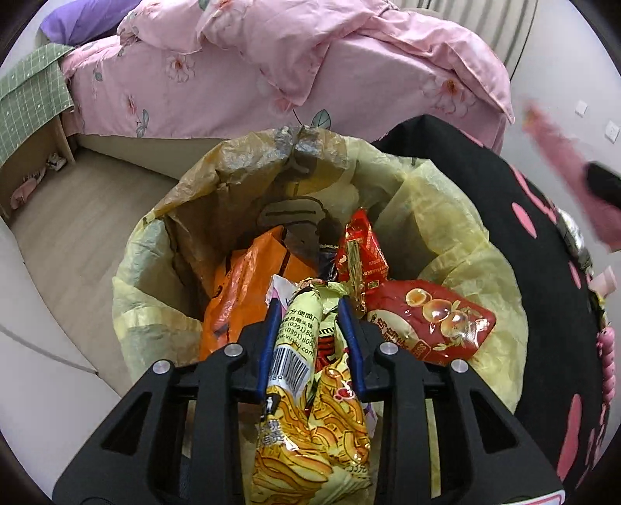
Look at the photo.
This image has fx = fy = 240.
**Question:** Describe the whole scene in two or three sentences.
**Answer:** A black gripper with blue fingertips holds a snack wrapper over a bin lined with a translucent yellow bag, which has orange and red wrappers inside. Behind it is a bed with pink floral bedding and a purple pillow. A black item with pink spots is on the right, and the floor looks like pale wood.

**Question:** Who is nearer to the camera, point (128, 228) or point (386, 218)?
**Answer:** Point (386, 218) is closer.

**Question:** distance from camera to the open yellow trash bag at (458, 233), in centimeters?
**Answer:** That's 13.9 centimeters.

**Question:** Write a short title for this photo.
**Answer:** Dropping a Snack Wrapper into a Bedroom Bin

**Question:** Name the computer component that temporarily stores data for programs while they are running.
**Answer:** RAM (random-access memory)

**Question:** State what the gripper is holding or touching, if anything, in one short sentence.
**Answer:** The gripper is holding a crumpled yellow and green snack wrapper between its jaws.

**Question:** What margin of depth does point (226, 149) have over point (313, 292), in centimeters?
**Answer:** Close to 2.0 centimeters.

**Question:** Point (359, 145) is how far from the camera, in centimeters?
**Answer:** It's 16.6 centimeters away.

